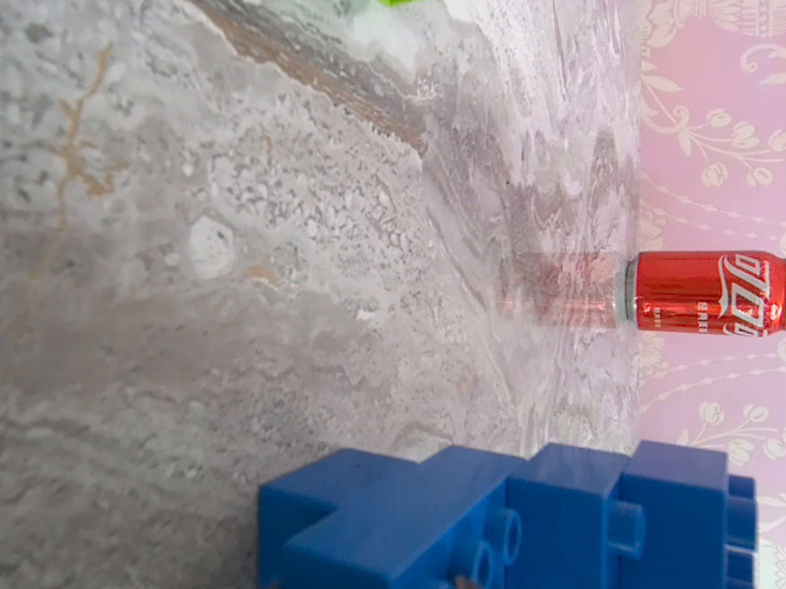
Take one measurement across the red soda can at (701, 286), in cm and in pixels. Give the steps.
Real size: about 6.3 cm
Endpoints: (700, 333), (703, 251)
Apparent size = sqrt((703 - 700)^2 + (333 - 251)^2) = 82 px
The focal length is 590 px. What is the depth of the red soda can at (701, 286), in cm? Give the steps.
Distance from the camera = focal length * real size / apparent size = 590 * 6.3 / 82 = 45.3 cm
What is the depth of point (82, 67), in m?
0.083
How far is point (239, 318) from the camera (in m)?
0.110
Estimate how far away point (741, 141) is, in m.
0.600
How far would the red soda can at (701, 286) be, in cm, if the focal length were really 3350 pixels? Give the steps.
Distance from the camera = focal length * real size / apparent size = 3350 * 6.3 / 82 = 257.4 cm
